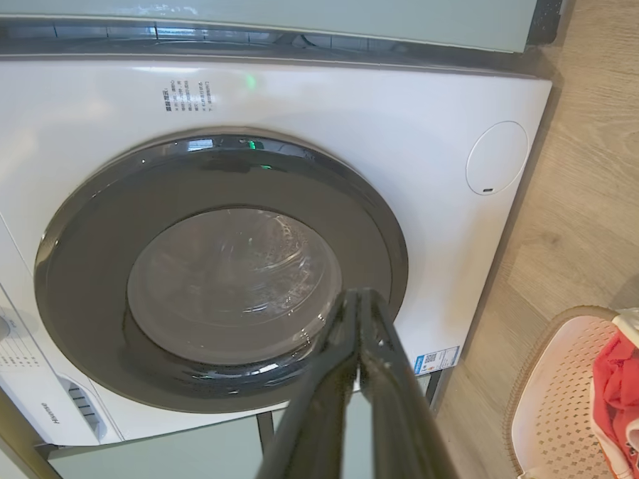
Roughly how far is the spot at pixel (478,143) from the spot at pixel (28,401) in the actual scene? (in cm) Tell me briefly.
From the spot at pixel (478,143) to the spot at pixel (28,401) it is 82.2 centimeters.
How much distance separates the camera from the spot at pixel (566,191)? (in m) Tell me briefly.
The spot at pixel (566,191) appears at a camera distance of 0.520 meters.
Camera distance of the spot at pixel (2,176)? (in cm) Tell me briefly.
The estimated depth of the spot at pixel (2,176) from the camera is 42.7 centimeters.
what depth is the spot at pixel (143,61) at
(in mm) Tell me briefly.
From where the picture was taken, the spot at pixel (143,61) is about 389 millimeters away.
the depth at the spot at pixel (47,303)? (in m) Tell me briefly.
Along the camera's viewing axis, the spot at pixel (47,303) is 0.464 meters out.
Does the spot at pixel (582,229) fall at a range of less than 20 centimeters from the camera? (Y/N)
N.
